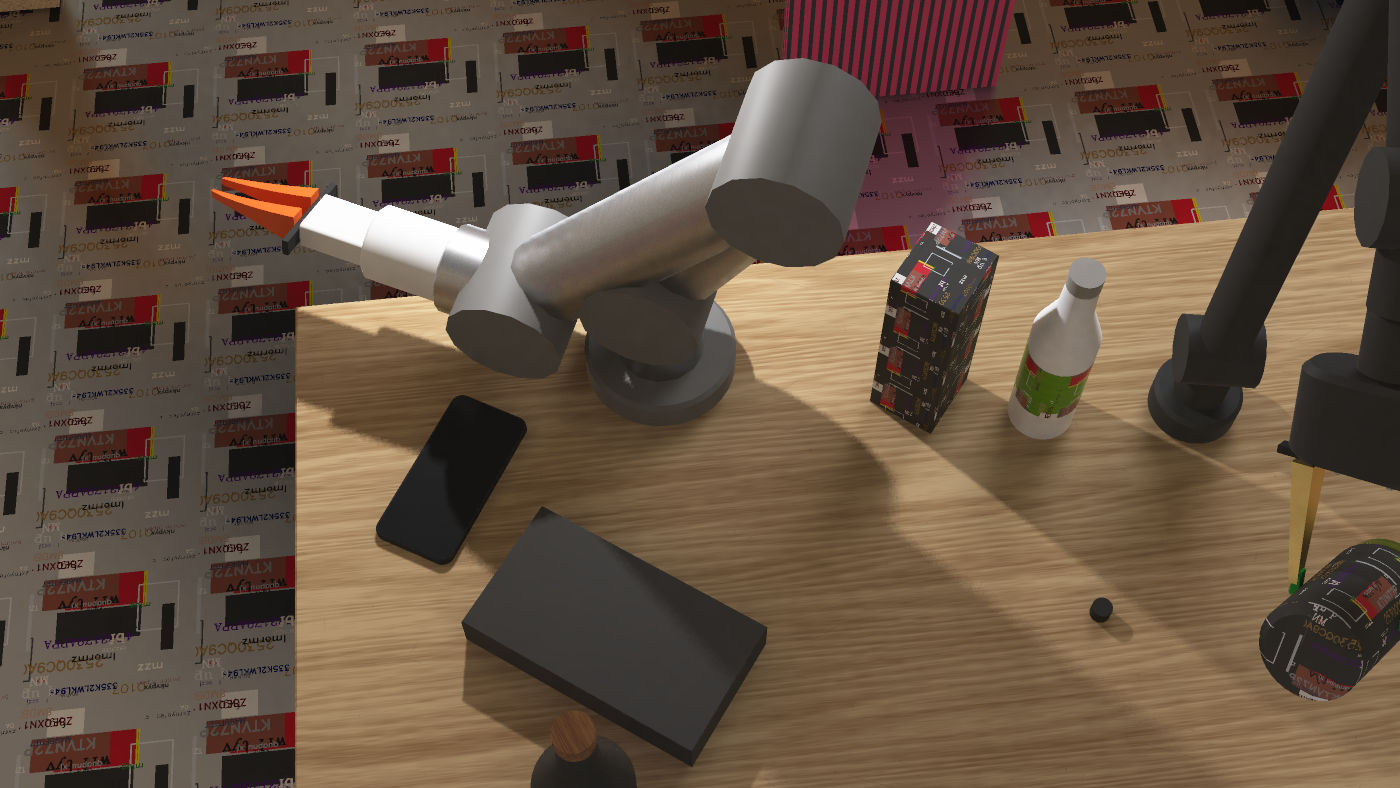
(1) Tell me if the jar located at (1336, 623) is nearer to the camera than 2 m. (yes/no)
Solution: Yes
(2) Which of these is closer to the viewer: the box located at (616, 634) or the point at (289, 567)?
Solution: Checking the box located at (616, 634) against the point at (289, 567), the one with less depth is the box located at (616, 634).
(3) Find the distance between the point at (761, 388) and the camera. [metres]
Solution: The distance between the camera and the point at (761, 388) comes out to 1.64 m.
